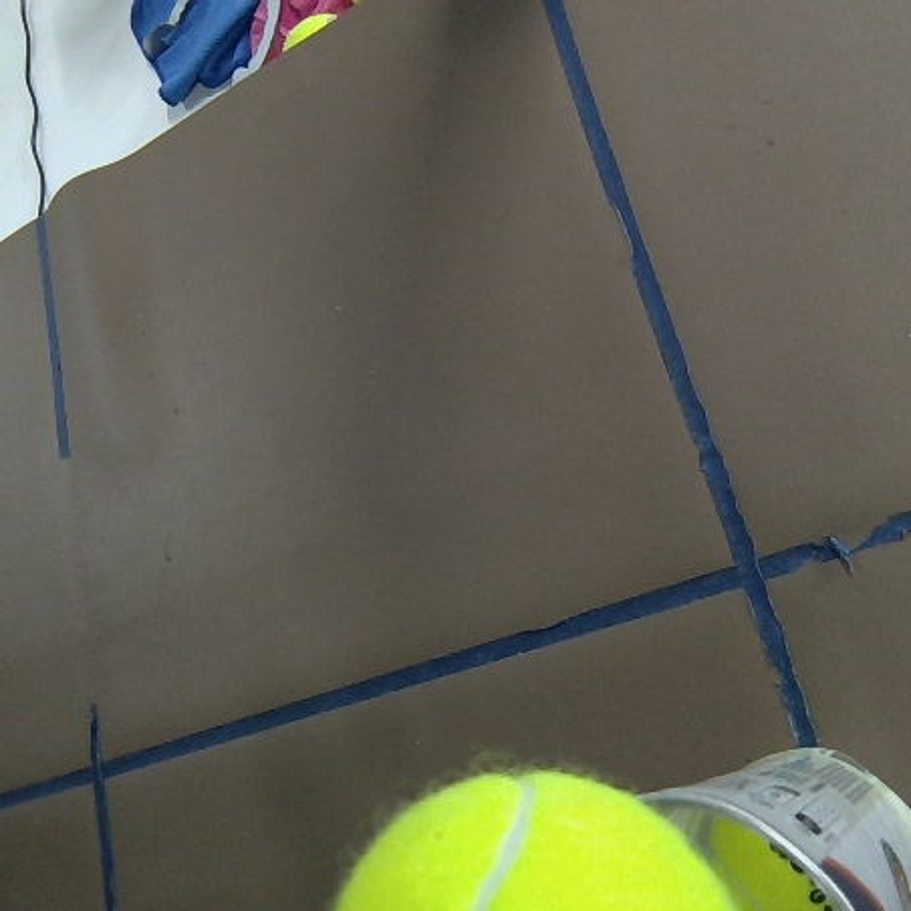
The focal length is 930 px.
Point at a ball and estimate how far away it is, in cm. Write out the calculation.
Pixel: (529, 867)
Endpoints: (353, 869), (710, 869)
Apparent size = 710 − 353 = 357 px
Actual size ≈ 5.0 cm
Depth = focal length × actual size ÷ apparent size = 930 × 5.0 ÷ 357 = 13.0 cm
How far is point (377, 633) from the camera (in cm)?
48.6
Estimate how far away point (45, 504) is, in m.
0.63
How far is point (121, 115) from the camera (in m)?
0.82
